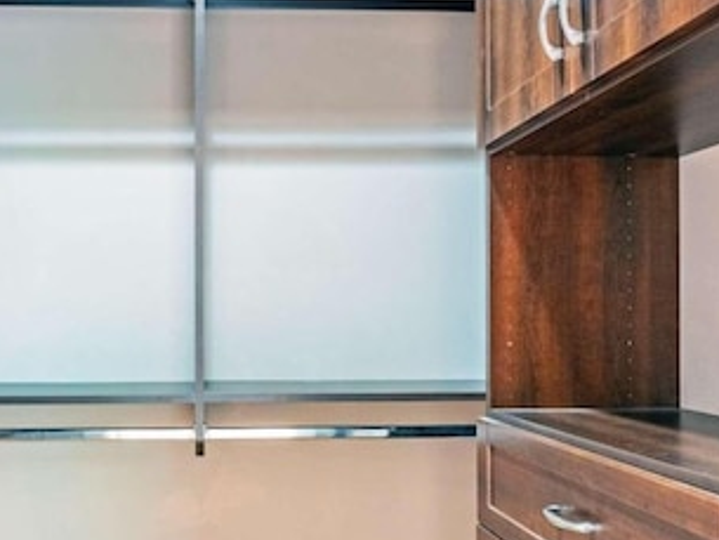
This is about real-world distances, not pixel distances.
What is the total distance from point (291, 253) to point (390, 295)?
0.27m

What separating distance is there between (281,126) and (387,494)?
942mm

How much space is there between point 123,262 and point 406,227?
0.70 meters

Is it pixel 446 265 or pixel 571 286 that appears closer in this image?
pixel 571 286

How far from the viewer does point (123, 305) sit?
2261 mm

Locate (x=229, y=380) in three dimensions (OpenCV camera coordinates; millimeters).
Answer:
(-315, 268, 2270)

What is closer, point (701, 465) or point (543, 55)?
point (701, 465)

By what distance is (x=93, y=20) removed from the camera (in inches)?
89.3

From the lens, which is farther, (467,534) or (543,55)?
(467,534)

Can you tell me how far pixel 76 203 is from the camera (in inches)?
88.5

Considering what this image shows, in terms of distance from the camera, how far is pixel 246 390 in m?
2.08

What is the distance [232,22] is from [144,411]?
3.19ft

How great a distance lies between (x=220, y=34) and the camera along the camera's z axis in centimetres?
232

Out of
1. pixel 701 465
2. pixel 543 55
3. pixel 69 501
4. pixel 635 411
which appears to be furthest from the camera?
pixel 69 501

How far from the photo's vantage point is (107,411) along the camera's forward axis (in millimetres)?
2242

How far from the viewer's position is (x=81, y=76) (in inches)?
89.0

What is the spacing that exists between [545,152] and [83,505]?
137 cm

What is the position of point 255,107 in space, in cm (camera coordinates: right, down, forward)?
(-26, -40, 233)

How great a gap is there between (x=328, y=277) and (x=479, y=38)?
0.82 meters

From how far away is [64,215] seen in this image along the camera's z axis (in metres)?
2.24

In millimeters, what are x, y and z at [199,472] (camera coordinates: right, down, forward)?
(-393, 497, 2282)

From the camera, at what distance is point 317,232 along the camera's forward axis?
2347 mm

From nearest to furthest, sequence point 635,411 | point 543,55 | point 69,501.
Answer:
1. point 543,55
2. point 635,411
3. point 69,501
